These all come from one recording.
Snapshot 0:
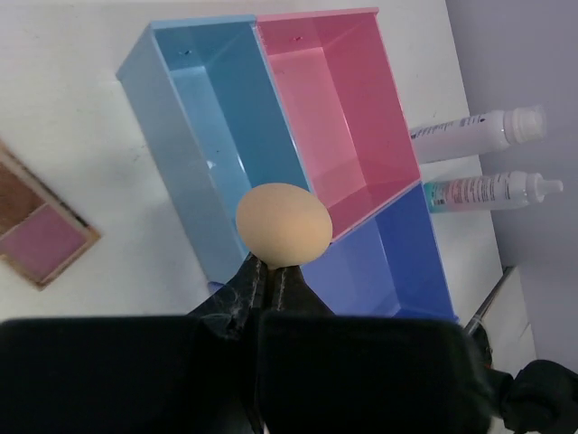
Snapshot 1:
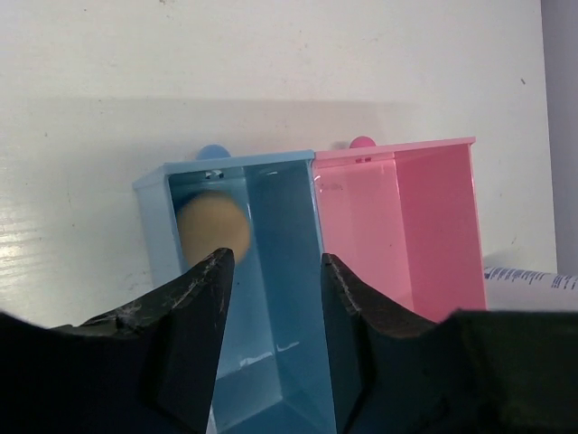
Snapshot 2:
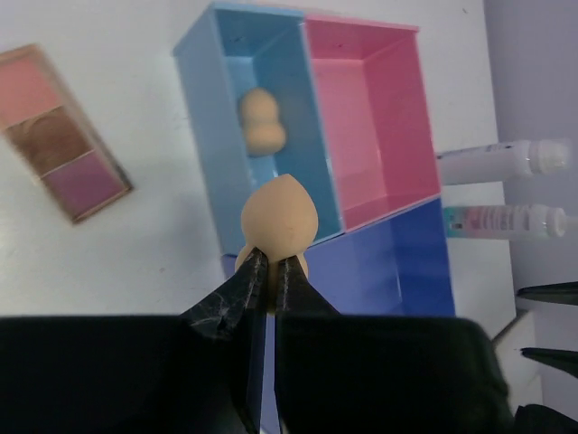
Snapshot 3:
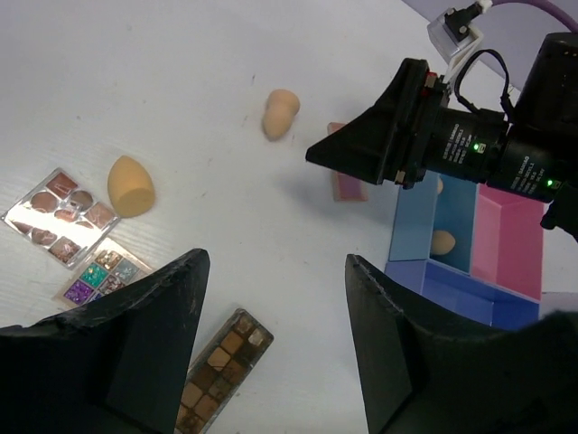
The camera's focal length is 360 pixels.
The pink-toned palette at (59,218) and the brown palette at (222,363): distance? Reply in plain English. Close to 20.8 centimeters.
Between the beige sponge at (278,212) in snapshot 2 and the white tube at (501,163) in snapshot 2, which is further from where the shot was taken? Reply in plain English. The white tube is farther.
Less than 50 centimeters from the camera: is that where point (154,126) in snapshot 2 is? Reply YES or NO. YES
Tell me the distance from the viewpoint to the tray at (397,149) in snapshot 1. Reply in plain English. Looks like 20.9 centimeters.
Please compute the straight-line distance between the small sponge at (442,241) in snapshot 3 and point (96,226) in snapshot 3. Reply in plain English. The distance is about 39.9 centimeters.
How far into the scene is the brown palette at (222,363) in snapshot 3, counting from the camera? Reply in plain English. Close to 36.3 centimeters.
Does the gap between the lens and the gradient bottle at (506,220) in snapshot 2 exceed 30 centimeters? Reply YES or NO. YES
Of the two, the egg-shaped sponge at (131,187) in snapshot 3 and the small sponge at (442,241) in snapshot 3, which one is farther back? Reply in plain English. The small sponge sits farther back.
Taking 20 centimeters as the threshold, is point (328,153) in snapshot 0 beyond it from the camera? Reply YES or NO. YES
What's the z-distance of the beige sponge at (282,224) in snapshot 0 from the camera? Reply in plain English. Depth: 12.2 centimeters.
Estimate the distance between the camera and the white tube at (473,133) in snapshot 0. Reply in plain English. Close to 37.9 centimeters.
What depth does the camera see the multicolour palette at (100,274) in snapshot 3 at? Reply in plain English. About 32.8 centimeters.
